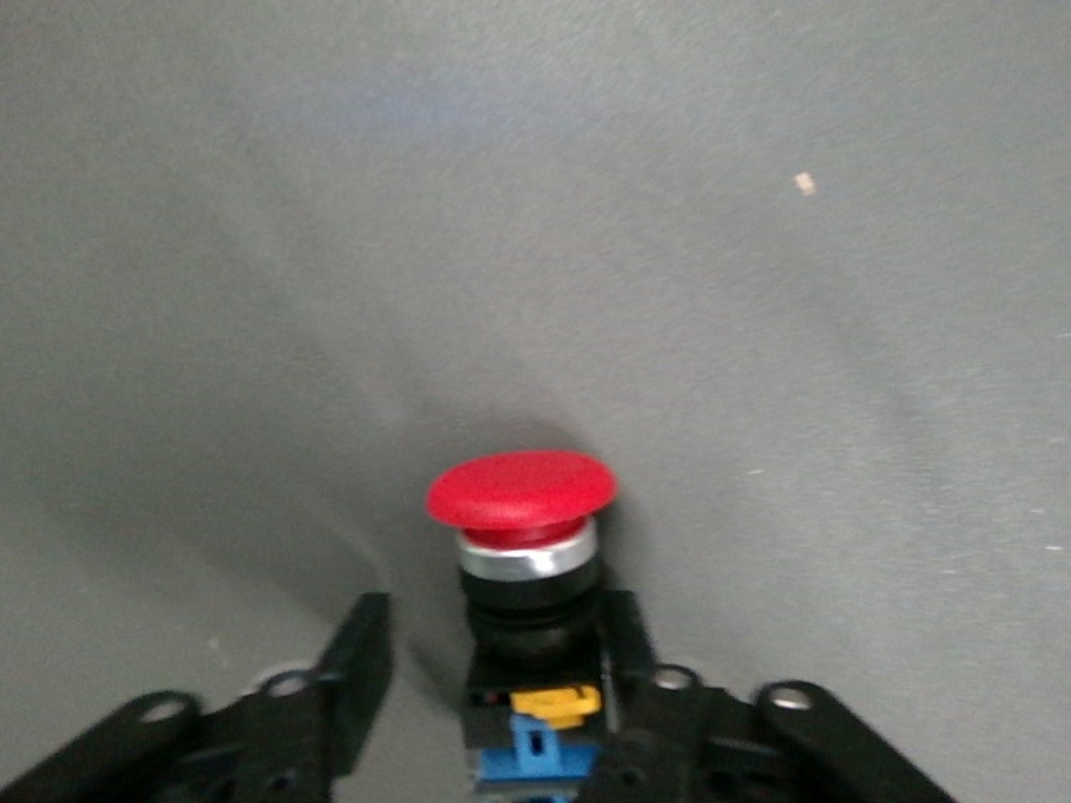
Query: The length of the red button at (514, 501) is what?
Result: 3.8 centimeters.
